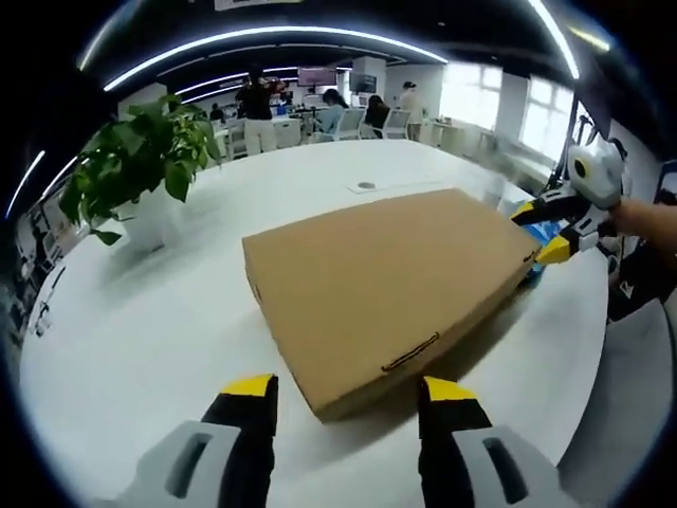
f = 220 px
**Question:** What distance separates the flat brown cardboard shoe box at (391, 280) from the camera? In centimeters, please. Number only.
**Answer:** 13.5

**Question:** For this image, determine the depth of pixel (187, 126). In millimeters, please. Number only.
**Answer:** 265

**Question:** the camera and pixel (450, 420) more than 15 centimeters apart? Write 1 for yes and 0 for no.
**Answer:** 0

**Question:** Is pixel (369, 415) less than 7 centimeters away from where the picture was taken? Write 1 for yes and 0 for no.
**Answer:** 0

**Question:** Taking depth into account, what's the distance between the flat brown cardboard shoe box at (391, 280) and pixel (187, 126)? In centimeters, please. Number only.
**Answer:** 45.6

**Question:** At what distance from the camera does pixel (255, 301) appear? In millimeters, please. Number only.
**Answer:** 248

